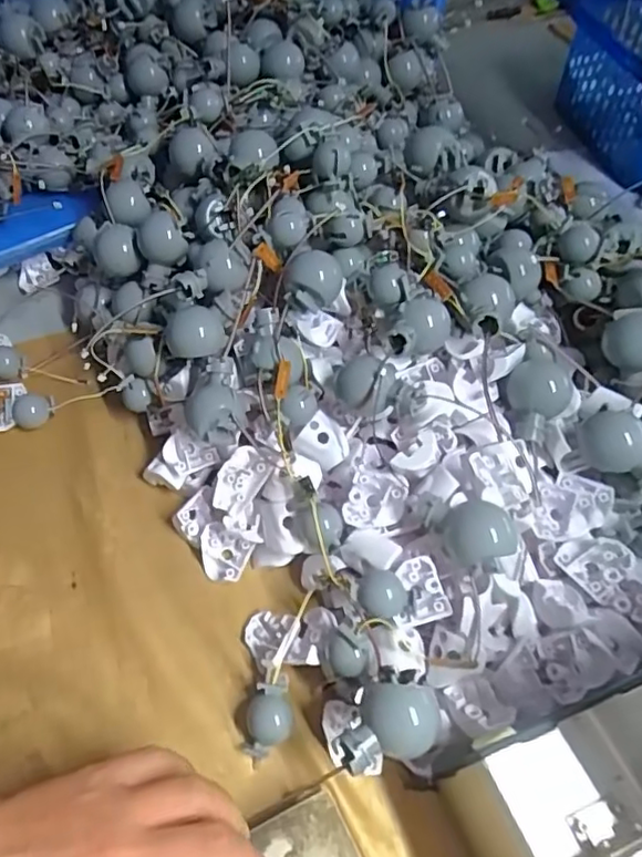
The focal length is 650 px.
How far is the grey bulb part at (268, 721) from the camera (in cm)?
34.7
